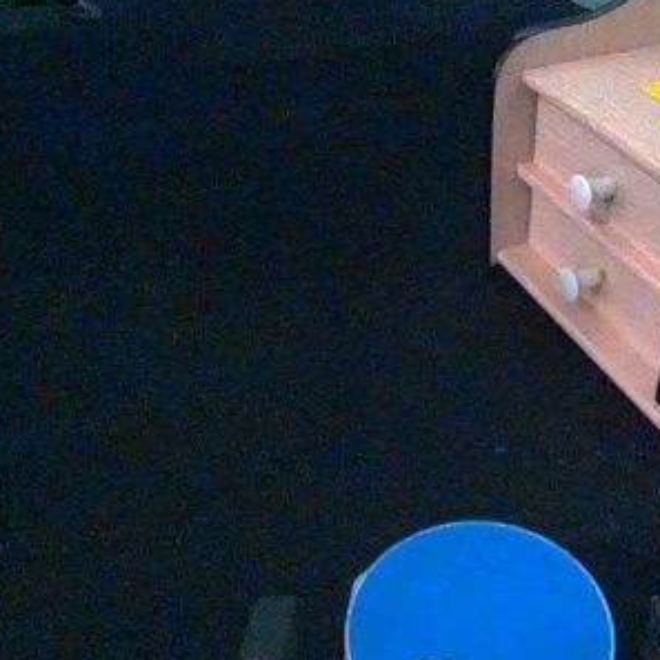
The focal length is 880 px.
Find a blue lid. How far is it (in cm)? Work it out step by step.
Position in the image: (478, 645)
Endpoints: (347, 637), (614, 637)
Apparent span = 614 − 347 = 267 px
True span ≈ 5.2 cm
Distance = focal length × true span ÷ apparent span = 880 × 5.2 ÷ 267 = 17.1 cm
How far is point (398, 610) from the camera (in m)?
0.177
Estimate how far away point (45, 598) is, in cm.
24.4
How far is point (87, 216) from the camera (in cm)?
39.8
